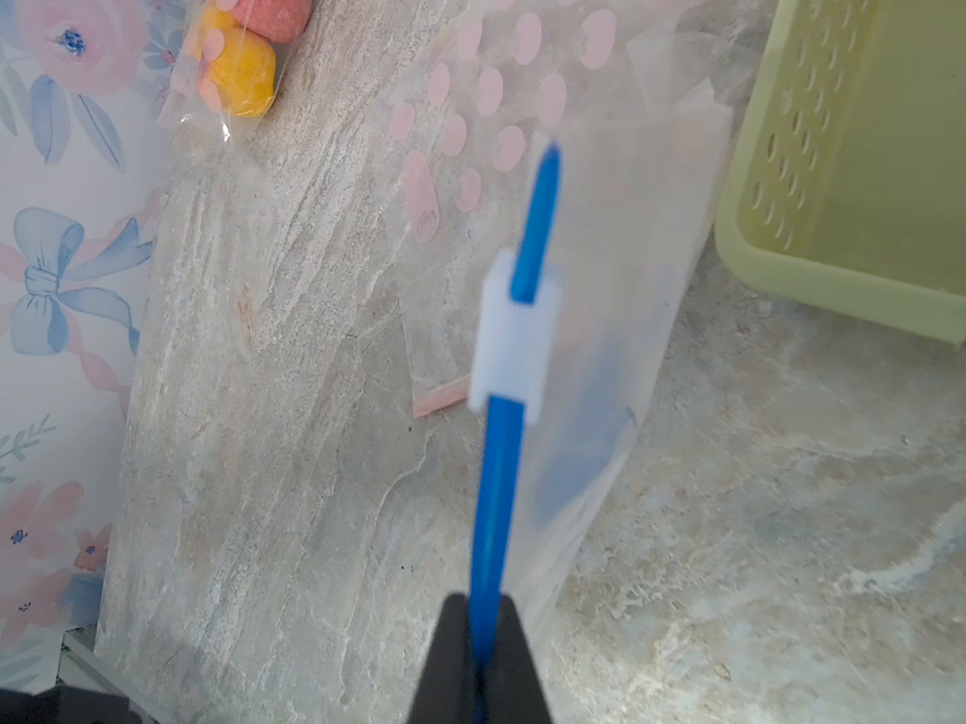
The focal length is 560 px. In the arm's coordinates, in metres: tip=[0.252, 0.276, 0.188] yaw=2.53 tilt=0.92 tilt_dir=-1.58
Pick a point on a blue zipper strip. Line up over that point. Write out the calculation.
Blue zipper strip: pixel (495, 483)
Where the gripper would land: (741, 531)
Offset right in the picture ≈ 0.010 m, ignoring height (the point only appears left of the landing spot because of the viewpoint)
Offset up in the picture ≈ 0.022 m
Picture right, in the arm's axes = (cos(yaw), sin(yaw)) = (cos(2.53), sin(2.53)) = (-0.819, 0.574)
Picture up, in the arm's axes = (-sin(yaw), cos(yaw)) = (-0.574, -0.819)
Move = offset right · picture right + offset up · picture up = 0.010 · (-0.819, 0.574) + 0.022 · (-0.574, -0.819) = (-0.021, -0.012) m
Target = tip + move = (0.252, 0.276) + (-0.021, -0.012) = (0.231, 0.264) m
Length of the move = √((-0.021)² + (-0.012)²) = 0.024 m
Lined up already (within 0.02 m)? 0.024 ≥ 0.02, so no
